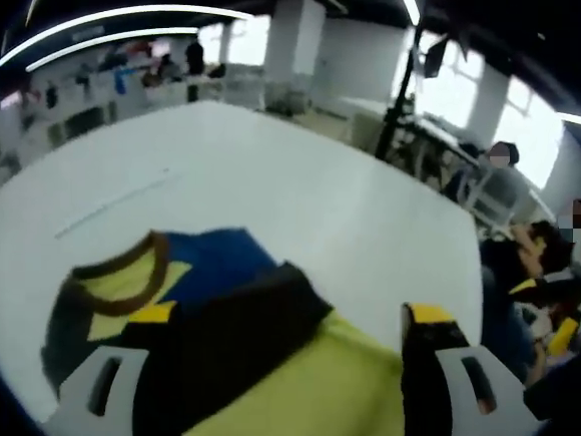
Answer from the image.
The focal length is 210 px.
distance from camera to the template at pixel <112, 204>? Give it in cm. Answer: 25.9 cm
For the log: distance between the template at pixel <112, 204> and the surface at <393, 91>? Give it in cm. Answer: 493.3 cm
Identify the one closer to the camera: the surface at <326, 46> or the dark sleeve at pixel <246, 329>. Answer: the dark sleeve at pixel <246, 329>
Give the depth of the surface at <454, 98> relative to the camera. Give it in cm. Answer: 266.6 cm
